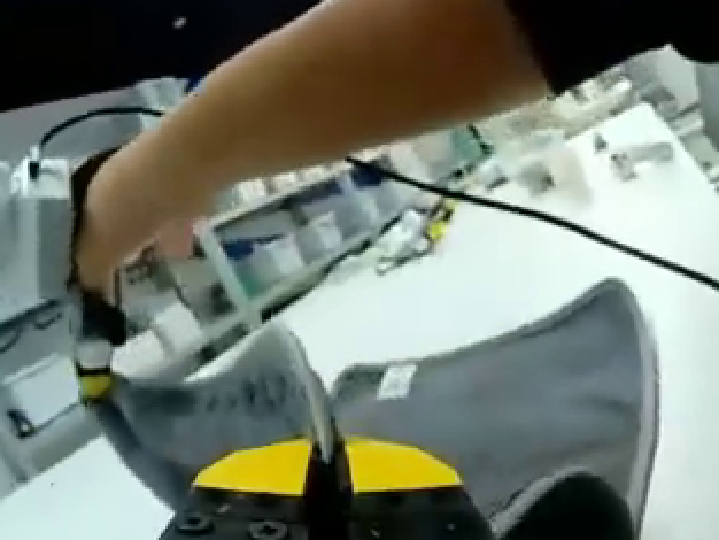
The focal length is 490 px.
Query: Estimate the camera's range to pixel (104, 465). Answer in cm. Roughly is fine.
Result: 71 cm
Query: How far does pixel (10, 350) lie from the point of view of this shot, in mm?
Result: 2128 mm
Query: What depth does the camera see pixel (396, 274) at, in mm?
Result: 1118 mm
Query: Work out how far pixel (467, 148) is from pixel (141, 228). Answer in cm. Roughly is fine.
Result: 207 cm
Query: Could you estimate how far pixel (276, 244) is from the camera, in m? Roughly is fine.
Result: 3.26 m
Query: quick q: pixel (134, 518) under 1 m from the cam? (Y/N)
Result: Y
